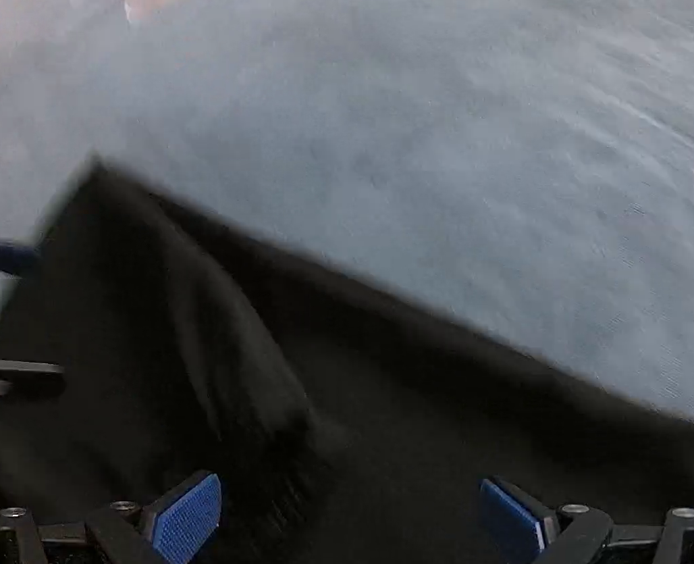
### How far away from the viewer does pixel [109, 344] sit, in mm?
250 millimetres.

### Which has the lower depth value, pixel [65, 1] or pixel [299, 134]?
Pixel [299, 134].

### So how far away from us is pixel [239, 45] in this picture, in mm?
334 millimetres.

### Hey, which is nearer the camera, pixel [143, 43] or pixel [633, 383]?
Pixel [633, 383].

